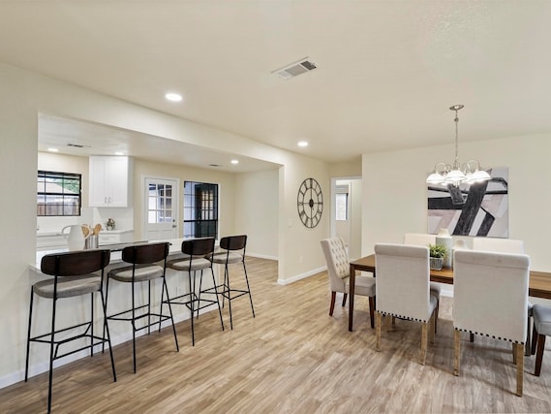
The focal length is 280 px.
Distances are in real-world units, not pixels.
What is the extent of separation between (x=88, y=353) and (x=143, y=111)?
8.08 feet

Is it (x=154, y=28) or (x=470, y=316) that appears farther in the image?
(x=470, y=316)

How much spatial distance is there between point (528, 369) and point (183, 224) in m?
6.26

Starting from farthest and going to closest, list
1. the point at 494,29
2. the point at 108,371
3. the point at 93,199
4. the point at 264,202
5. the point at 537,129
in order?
the point at 264,202
the point at 93,199
the point at 537,129
the point at 108,371
the point at 494,29

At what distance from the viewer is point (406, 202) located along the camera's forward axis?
4.95 metres

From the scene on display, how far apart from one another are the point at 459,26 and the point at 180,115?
2744mm

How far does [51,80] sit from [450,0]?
295 centimetres

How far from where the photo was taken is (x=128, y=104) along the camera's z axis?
2881mm

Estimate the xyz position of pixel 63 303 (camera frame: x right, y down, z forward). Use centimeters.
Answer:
(-187, 85, 243)

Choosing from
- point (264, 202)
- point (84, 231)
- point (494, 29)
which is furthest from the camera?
point (264, 202)

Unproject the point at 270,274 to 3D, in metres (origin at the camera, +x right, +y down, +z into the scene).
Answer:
(-0.11, 1.41, 5.80)

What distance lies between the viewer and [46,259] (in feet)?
6.44

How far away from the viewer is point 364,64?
2.10 meters

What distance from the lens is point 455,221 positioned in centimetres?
450

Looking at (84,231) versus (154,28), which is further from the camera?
(84,231)

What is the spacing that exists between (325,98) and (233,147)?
174cm

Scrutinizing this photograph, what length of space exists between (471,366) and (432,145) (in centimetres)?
340

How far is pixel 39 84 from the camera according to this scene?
2291 mm

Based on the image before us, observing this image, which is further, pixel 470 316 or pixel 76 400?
pixel 470 316

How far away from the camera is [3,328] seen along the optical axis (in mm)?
2102

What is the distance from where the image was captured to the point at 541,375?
7.81 feet

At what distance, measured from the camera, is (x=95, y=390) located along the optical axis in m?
2.11

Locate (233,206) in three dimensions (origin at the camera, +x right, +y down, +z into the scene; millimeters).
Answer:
(-1224, -28, 8149)
